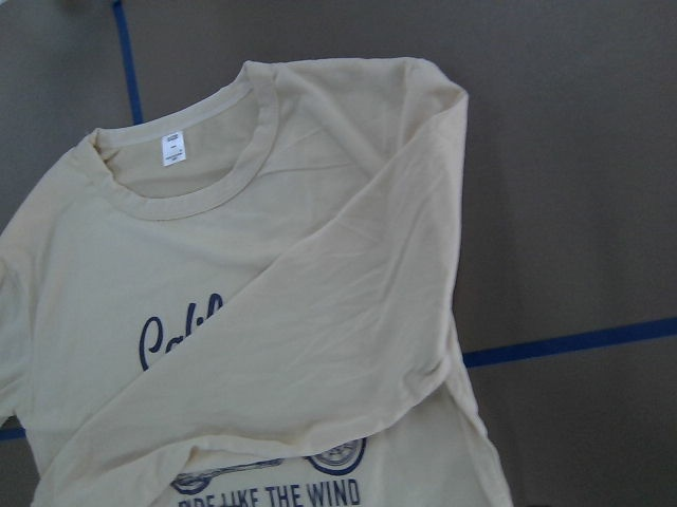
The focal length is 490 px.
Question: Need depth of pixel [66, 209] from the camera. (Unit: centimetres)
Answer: around 42.7 cm

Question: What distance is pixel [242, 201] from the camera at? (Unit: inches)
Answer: around 14.6 in

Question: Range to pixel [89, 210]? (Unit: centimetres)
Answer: around 42.0 cm

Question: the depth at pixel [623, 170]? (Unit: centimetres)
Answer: around 28.7 cm

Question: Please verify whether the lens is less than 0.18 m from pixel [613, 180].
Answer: no

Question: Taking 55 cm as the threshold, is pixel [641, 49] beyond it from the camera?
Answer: no

